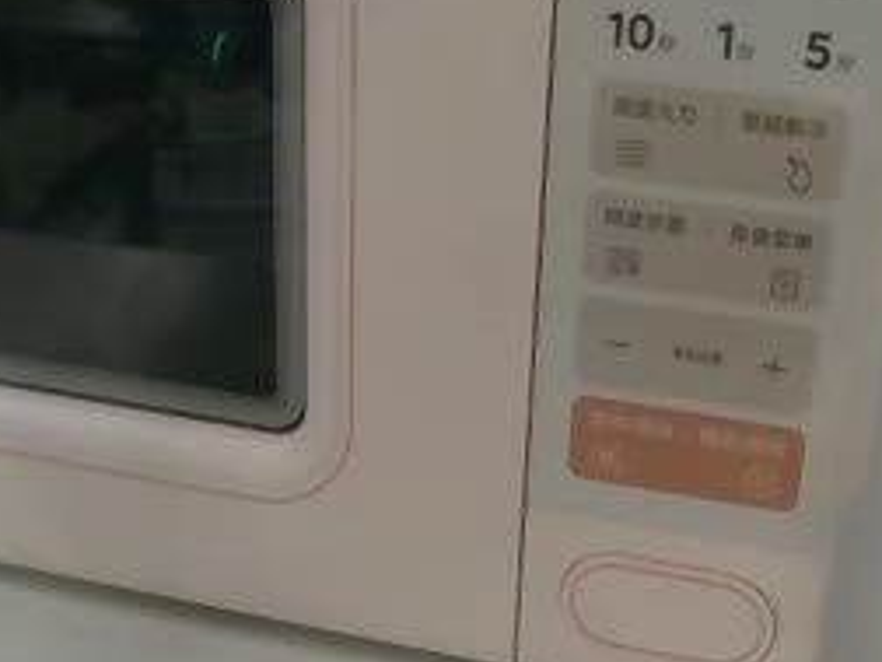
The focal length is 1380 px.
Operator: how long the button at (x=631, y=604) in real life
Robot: Around 2.3 in
